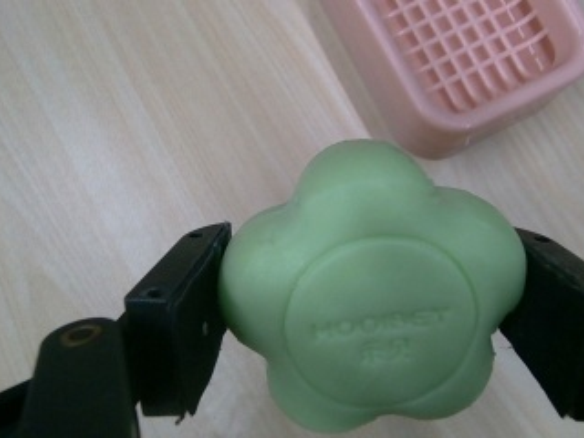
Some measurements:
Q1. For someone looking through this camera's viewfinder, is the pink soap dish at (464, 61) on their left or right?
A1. Right

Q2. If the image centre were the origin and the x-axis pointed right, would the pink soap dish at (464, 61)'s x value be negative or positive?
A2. Positive

